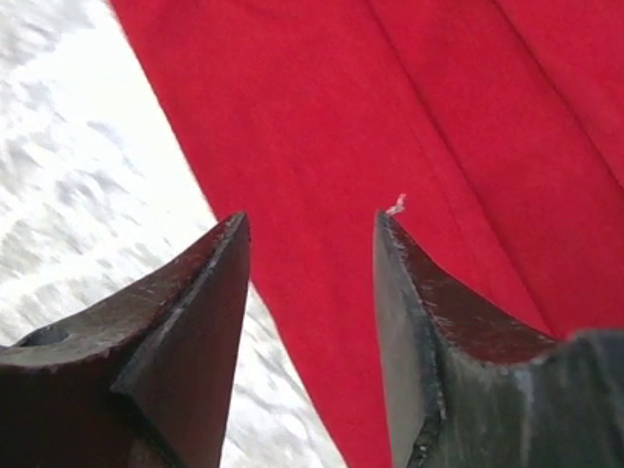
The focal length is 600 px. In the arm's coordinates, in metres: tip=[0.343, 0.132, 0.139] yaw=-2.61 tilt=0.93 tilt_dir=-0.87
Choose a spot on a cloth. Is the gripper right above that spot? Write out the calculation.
Cloth: at (507, 8)
Where the gripper would land: (385, 205)
Error right in the image ≈ 0.053 m
Error up in the image ≈ 0.084 m
Image right, in the arm's axes = (cos(yaw), sin(yaw)) = (cos(-2.61), sin(-2.61)) = (-0.862, -0.507)
Image up, in the arm's axes = (-sin(yaw), cos(yaw)) = (0.507, -0.862)
Move = error right × image right + error up × image up = 0.053 × (-0.862, -0.507) + 0.084 × (0.507, -0.862) = (-0.003, -0.099) m
Goal = tip + move = (0.343, 0.132) + (-0.003, -0.099) = (0.340, 0.033) m
Length of the move = √((-0.003)² + (-0.099)²) = 0.099 m
Lined up (within 0.02 m)? 0.099 ≥ 0.02, so no
